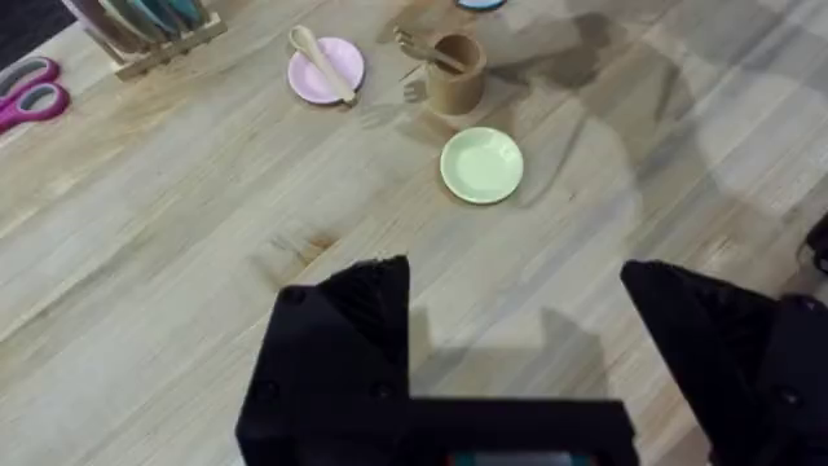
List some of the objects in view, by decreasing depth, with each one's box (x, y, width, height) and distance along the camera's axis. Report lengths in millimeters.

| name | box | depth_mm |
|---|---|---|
| wooden spoon | [289, 26, 67, 79] | 503 |
| pink scissors | [0, 57, 70, 78] | 500 |
| wooden dish rack | [84, 0, 144, 80] | 499 |
| pink plate | [287, 38, 78, 66] | 495 |
| light green plate | [440, 127, 84, 78] | 460 |
| brown wooden cup | [427, 32, 59, 83] | 452 |

